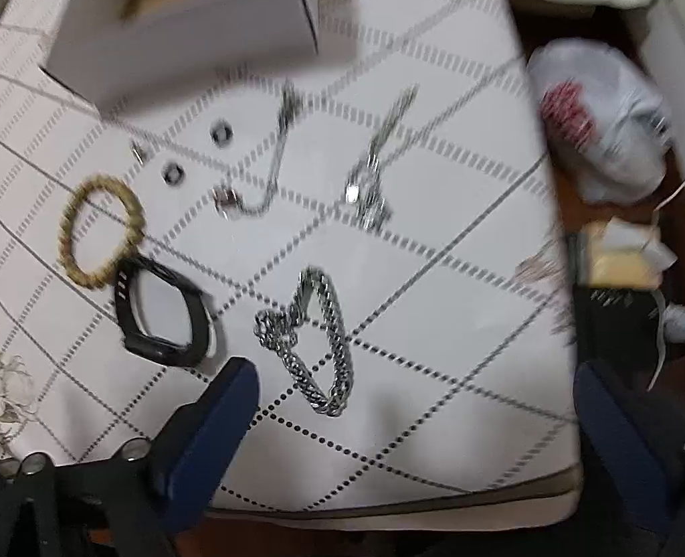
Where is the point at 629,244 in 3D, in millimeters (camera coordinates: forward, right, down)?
(499, 418, -44)

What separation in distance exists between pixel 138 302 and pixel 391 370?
0.16 metres

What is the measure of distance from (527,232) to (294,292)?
0.13 meters

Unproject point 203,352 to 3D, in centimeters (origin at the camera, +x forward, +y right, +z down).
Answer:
(21.5, -7.7, 4.0)

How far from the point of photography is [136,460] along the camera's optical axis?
0.08 m

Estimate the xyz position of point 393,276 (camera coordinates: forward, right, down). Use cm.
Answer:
(21.4, 2.6, -0.1)

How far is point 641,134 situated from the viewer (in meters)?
0.46

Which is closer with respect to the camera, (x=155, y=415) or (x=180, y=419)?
(x=180, y=419)

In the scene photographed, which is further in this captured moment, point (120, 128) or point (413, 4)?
point (120, 128)

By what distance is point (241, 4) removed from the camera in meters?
0.18

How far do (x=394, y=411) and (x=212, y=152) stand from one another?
0.598ft

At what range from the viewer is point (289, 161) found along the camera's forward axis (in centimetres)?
22.8

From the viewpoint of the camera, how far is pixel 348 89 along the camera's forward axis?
228 millimetres

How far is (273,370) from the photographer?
21.9 centimetres

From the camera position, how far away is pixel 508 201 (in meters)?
0.21

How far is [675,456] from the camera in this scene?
0.188 feet

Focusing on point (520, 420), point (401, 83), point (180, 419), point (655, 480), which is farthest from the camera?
point (401, 83)

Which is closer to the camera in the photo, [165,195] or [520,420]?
[520,420]

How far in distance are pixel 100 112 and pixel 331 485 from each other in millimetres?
298

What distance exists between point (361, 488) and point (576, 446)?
122 mm

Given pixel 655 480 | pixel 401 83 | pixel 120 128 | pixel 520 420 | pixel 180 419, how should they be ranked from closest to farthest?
pixel 655 480, pixel 180 419, pixel 520 420, pixel 401 83, pixel 120 128

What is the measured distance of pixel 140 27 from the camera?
183mm

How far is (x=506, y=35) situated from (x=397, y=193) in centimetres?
13.2
